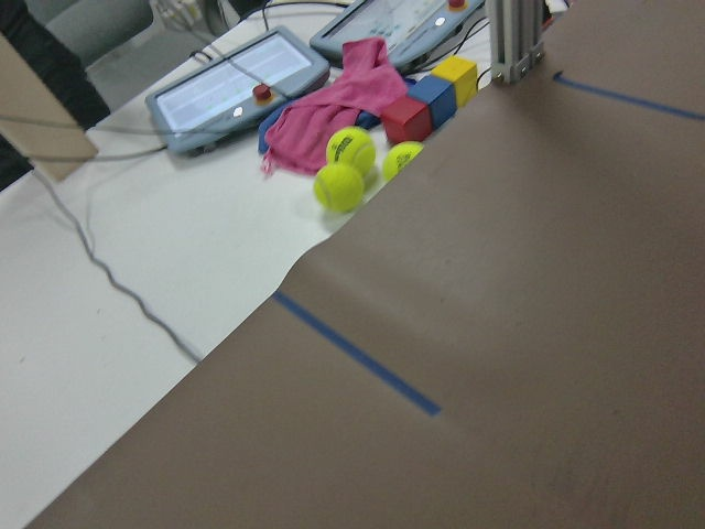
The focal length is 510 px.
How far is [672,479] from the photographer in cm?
32.4

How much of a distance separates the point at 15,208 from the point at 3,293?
20.2cm

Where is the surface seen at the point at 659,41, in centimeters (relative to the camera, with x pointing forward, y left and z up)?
(58.3, -35.0, 25.9)

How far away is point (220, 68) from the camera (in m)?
0.959

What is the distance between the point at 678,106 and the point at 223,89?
2.297 feet

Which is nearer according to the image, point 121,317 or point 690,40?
point 690,40

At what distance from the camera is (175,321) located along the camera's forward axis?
644mm

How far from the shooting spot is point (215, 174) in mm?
808

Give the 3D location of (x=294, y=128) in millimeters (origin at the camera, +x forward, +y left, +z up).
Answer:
(786, 90, 213)

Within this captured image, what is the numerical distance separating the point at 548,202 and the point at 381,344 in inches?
8.20

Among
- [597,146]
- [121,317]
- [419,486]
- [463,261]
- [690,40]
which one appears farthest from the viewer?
[121,317]

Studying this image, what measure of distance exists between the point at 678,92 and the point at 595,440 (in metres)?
0.388

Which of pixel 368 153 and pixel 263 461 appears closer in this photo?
pixel 263 461

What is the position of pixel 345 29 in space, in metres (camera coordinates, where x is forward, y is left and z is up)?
(0.939, 0.014, 0.437)

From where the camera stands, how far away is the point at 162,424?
43.3cm

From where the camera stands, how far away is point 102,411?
58.7 cm

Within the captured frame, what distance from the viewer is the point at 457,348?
41.2 cm

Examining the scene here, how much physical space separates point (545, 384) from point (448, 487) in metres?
0.104

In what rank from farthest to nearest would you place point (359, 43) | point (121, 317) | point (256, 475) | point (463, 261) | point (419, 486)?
point (359, 43), point (121, 317), point (463, 261), point (256, 475), point (419, 486)

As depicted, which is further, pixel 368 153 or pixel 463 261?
pixel 368 153

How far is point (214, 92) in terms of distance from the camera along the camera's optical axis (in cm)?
91.1

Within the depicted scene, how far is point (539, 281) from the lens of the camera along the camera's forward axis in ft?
1.416

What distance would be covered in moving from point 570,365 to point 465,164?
0.240 meters
